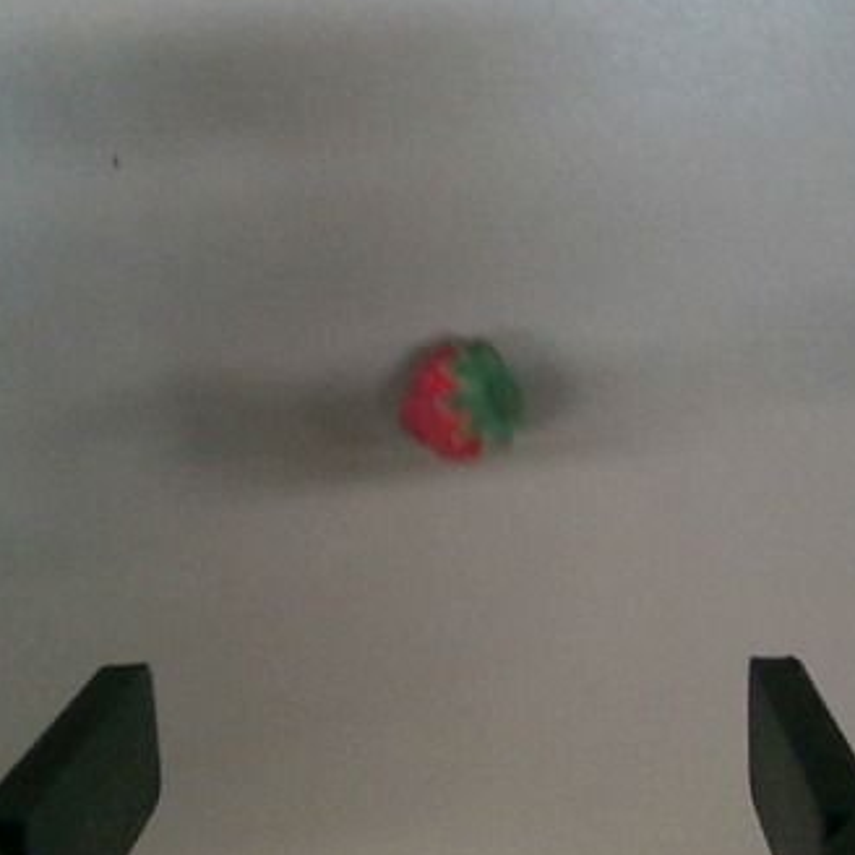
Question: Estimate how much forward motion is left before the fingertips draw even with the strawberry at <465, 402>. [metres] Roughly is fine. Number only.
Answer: 0.11

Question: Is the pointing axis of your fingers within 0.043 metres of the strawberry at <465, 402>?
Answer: yes

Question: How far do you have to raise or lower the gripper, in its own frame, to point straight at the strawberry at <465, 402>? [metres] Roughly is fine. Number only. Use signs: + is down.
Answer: -0.02

